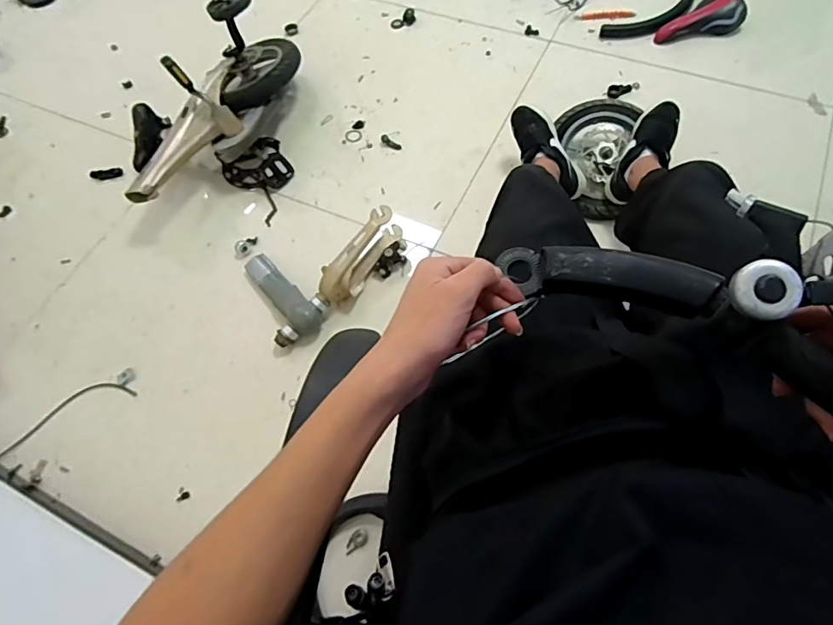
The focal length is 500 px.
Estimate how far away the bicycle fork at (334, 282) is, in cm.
111.9
